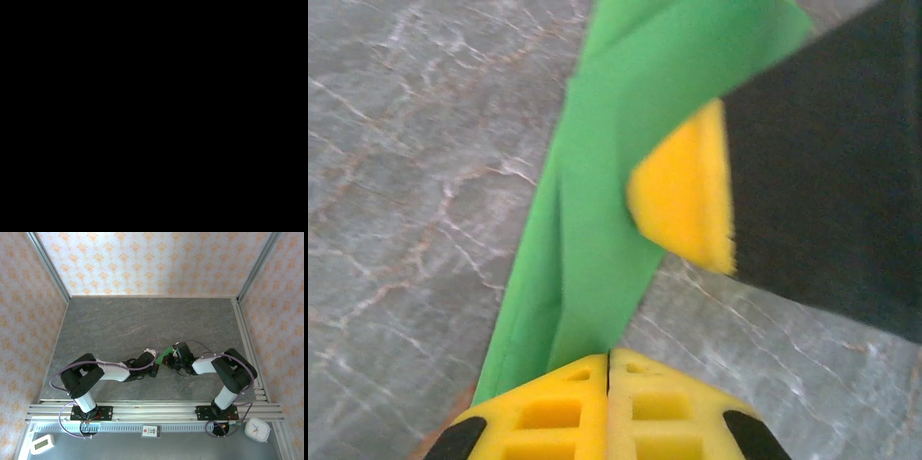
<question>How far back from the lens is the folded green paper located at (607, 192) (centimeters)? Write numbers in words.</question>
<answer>Eleven centimetres</answer>
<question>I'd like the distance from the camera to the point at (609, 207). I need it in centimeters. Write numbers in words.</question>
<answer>Eleven centimetres</answer>
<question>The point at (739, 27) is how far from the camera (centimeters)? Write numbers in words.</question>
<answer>Thirteen centimetres</answer>
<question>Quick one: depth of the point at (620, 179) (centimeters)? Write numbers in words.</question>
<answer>Eleven centimetres</answer>
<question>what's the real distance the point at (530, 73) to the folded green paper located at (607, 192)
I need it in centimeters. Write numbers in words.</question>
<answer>Four centimetres</answer>
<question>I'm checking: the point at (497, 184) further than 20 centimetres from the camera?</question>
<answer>No</answer>
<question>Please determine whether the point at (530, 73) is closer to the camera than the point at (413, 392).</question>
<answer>No</answer>
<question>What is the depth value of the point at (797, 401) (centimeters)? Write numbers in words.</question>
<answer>Eleven centimetres</answer>
